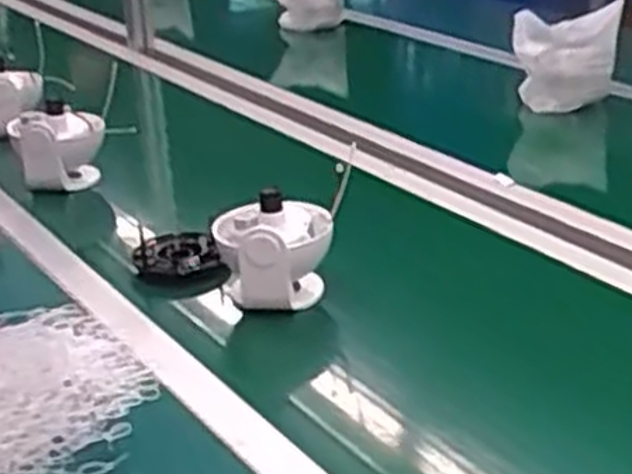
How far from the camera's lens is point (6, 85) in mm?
1436

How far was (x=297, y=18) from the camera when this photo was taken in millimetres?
1989

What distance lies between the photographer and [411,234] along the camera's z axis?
1.023m

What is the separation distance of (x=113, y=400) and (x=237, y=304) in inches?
7.50

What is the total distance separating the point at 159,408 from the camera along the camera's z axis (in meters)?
0.856

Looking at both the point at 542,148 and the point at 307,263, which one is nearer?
the point at 307,263

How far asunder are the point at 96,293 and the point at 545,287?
457 mm

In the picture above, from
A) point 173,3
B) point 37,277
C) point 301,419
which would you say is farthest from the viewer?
point 173,3

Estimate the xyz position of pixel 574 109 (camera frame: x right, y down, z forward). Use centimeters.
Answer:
(38.2, -18.9, 148.9)

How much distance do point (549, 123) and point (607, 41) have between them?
146 millimetres

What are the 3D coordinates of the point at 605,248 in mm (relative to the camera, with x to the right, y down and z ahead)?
(322, 13, 1120)

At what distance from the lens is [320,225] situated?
39.14 inches

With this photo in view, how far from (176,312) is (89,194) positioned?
33.4 cm

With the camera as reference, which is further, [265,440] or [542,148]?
[542,148]

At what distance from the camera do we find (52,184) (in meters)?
1.298

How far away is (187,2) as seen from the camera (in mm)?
2427

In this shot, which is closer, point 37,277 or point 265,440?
point 265,440

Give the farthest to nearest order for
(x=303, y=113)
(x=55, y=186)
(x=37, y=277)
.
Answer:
1. (x=303, y=113)
2. (x=55, y=186)
3. (x=37, y=277)

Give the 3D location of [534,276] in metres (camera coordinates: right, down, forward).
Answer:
(0.218, 0.039, 1.012)

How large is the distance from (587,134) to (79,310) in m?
0.858

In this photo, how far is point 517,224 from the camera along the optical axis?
117.8 centimetres

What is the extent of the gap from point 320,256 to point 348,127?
0.527m

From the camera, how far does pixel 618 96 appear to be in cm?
148.6
